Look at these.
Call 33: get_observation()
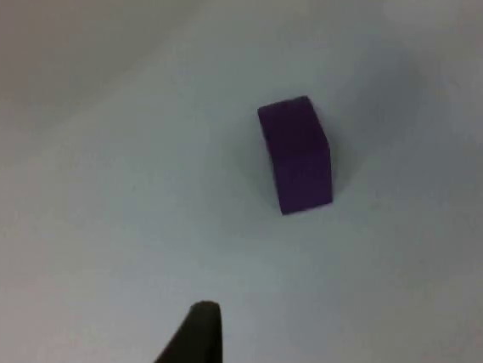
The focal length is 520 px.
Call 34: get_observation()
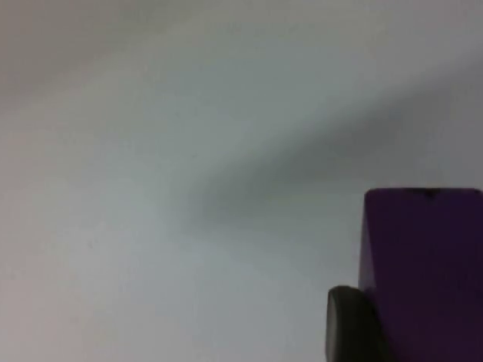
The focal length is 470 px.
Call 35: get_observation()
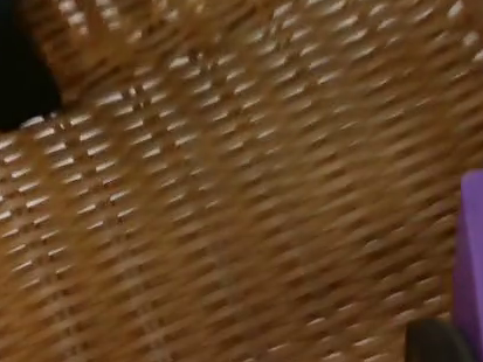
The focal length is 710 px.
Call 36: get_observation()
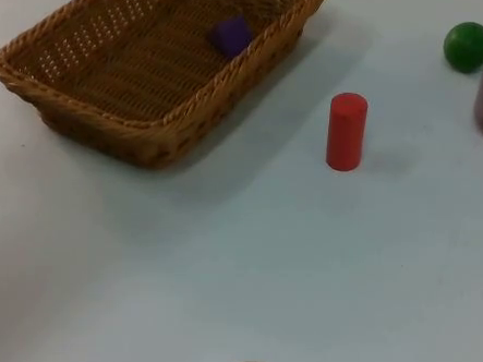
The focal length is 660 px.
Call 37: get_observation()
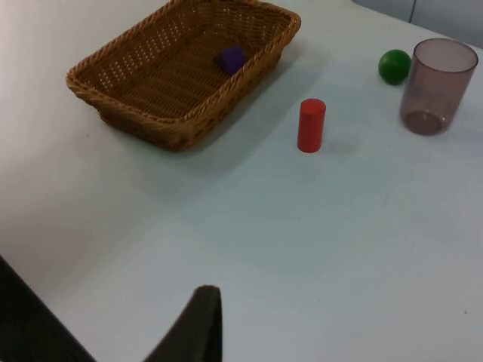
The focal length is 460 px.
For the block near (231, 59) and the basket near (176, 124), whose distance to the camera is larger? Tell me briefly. I think the block.
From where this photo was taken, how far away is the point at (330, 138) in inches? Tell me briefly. It's roughly 22.8in from the lens.
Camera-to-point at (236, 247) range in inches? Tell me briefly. The point at (236, 247) sits about 18.6in away.
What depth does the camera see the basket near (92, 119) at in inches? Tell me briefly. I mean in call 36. I'd estimate 20.4in.
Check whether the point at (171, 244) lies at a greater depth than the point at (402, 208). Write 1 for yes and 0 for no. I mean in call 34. 1
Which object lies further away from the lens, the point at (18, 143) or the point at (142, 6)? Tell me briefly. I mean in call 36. The point at (142, 6).
